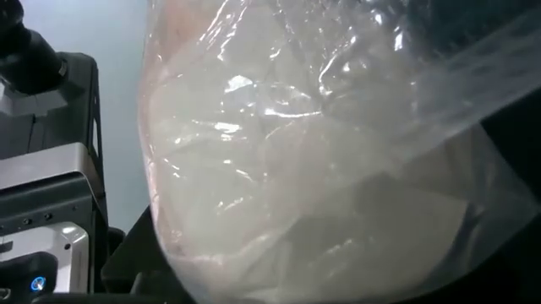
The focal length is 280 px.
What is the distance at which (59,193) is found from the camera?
388mm

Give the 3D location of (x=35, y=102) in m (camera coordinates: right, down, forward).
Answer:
(-0.389, -0.081, 0.453)

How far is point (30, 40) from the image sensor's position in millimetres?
425

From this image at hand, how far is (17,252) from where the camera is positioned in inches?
13.22

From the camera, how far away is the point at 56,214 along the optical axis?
376 mm

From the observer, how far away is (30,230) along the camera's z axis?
349 millimetres

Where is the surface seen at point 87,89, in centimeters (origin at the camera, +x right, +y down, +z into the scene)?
(-32.3, -10.8, 48.2)

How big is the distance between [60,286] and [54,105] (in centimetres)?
29.8

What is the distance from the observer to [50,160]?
0.397m

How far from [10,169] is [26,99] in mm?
133

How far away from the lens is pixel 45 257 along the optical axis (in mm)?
334

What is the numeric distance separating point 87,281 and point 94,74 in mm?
361

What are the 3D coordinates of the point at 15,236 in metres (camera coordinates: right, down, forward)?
(-0.322, 0.107, 0.346)

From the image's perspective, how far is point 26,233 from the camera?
1.139 feet

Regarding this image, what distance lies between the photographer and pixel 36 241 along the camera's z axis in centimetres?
34.2
